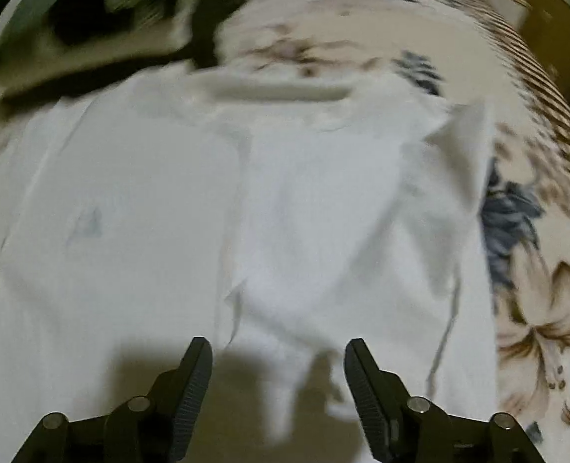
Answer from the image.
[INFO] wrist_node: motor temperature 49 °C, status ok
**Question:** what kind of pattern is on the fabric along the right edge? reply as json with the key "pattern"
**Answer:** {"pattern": "floral"}

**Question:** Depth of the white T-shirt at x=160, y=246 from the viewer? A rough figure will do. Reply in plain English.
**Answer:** I'd estimate 19 centimeters.

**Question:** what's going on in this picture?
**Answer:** a pale, whitish piece of clothing or cloth is spread out with some folds over a floral fabric, with dark speckled gripper tips poking in at the bottom.

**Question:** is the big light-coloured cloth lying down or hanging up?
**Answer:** lying down, partly folded

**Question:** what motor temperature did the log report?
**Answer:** the log reported a motor temperature of 49 °c.

